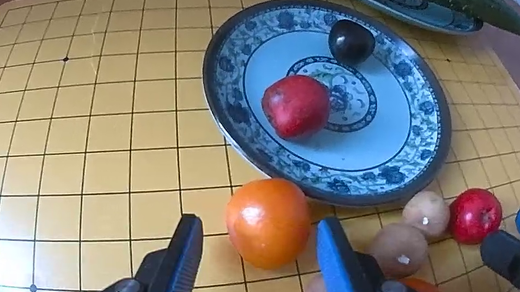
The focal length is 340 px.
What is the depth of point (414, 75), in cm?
20.6
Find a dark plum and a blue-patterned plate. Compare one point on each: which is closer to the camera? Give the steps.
Dark plum: at (349, 39), depth ≈ 18.9 cm
Blue-patterned plate: at (380, 169), depth ≈ 16.7 cm
Depths: 16.7 < 18.9
Closer: blue-patterned plate
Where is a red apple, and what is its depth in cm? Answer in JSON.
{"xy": [477, 214], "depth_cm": 13.8}
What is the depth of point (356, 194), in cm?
14.9
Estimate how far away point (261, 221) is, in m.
0.12
